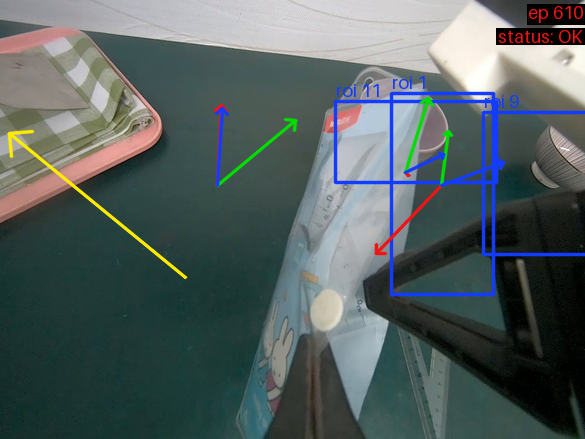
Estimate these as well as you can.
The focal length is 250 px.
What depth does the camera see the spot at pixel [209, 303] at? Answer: 0.228 m
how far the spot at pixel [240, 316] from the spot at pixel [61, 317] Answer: 0.137 m
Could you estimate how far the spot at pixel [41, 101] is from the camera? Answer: 0.275 m
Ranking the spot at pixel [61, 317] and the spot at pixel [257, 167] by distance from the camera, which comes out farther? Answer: the spot at pixel [257, 167]
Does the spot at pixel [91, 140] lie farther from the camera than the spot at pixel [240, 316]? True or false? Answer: true
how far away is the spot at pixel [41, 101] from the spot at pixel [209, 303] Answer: 0.269 m
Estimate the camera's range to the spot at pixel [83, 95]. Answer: 0.294 m
